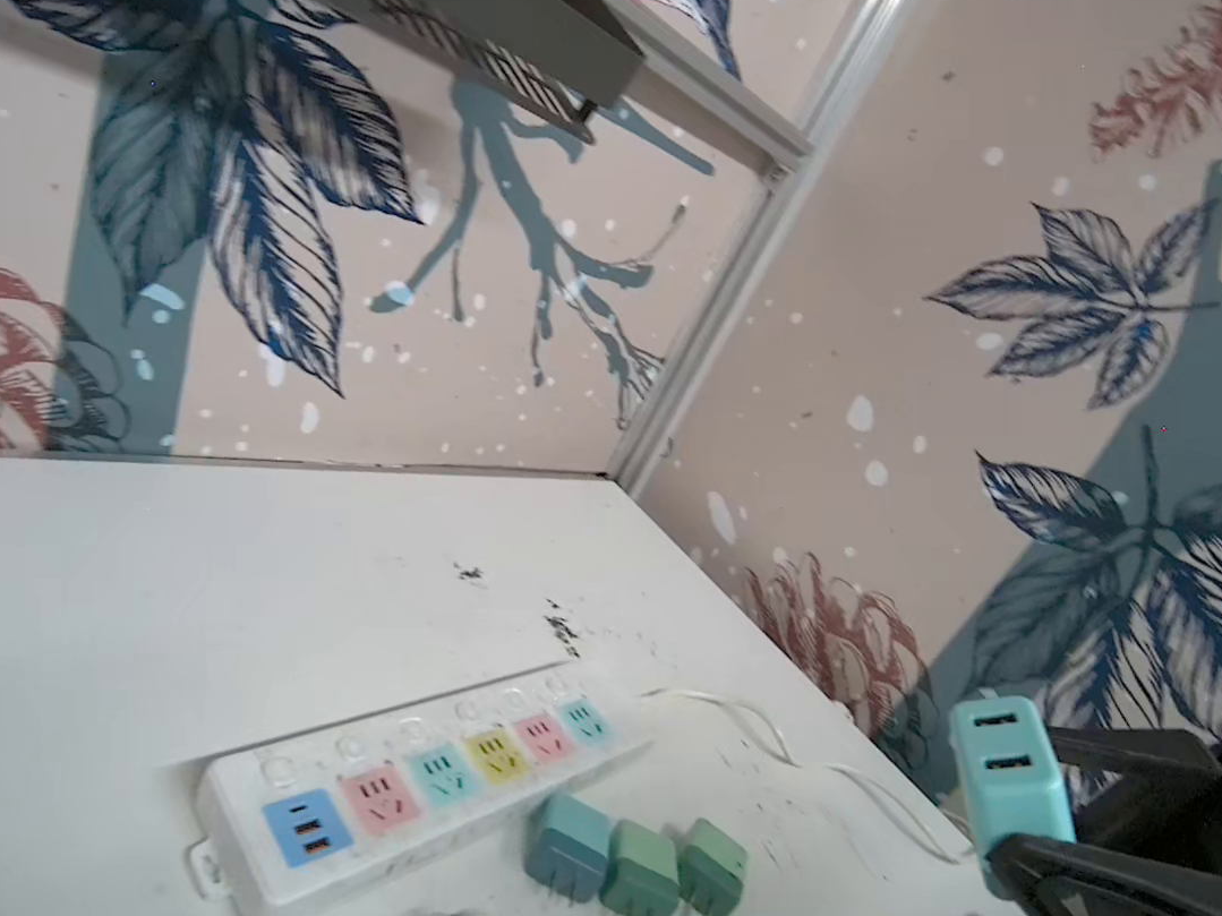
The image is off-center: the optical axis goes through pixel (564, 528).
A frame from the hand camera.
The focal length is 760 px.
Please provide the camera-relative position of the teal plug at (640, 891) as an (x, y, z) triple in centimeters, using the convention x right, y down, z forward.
(4.4, 20.1, 44.0)
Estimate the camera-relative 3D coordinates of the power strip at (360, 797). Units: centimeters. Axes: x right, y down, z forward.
(-10.4, 13.4, 39.2)
